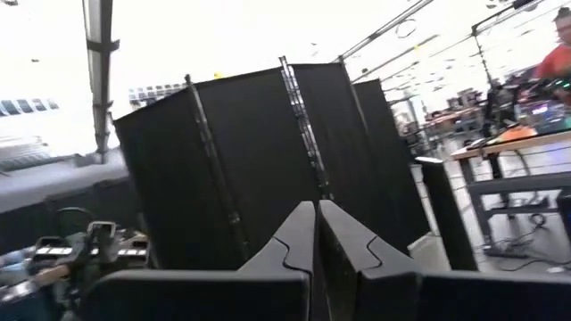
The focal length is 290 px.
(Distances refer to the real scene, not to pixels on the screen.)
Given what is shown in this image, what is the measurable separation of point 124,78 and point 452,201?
166.34 inches

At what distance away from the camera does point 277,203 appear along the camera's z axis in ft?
5.067

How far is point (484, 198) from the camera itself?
257.3cm

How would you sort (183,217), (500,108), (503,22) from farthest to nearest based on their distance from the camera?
1. (503,22)
2. (500,108)
3. (183,217)

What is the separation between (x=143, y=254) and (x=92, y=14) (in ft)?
8.141

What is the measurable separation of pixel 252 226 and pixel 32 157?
14.710 feet

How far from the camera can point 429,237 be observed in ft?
10.163

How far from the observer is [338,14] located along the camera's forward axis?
13.835 ft

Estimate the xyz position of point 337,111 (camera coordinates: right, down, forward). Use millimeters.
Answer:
(322, -319, 1842)

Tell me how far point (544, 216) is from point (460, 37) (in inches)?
105.66

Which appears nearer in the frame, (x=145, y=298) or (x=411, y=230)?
(x=145, y=298)

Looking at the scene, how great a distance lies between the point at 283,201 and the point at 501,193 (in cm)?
193.4

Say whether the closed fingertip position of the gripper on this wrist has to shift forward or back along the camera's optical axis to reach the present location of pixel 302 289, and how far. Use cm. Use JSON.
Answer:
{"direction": "back", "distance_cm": 7.4}

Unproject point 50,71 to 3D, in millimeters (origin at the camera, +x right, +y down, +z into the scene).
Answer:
(-3150, -1199, 3797)

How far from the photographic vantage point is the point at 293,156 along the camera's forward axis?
5.323ft

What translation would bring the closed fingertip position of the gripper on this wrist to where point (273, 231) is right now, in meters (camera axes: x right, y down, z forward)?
(-0.083, 0.347, 1.410)

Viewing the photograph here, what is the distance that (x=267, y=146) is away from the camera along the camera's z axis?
5.116 ft

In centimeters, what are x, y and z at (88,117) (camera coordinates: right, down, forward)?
(-310.1, -69.7, 446.9)

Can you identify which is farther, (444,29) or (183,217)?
(444,29)

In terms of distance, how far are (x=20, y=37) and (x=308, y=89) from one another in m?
3.551

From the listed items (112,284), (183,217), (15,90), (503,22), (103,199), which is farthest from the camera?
(103,199)

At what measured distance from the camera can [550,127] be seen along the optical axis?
2042 millimetres

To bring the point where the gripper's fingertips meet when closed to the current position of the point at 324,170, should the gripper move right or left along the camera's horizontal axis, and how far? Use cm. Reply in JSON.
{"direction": "right", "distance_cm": 20.7}

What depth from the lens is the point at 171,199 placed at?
4.831 feet

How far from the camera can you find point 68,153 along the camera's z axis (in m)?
4.329

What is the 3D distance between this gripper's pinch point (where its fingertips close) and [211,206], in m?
1.395
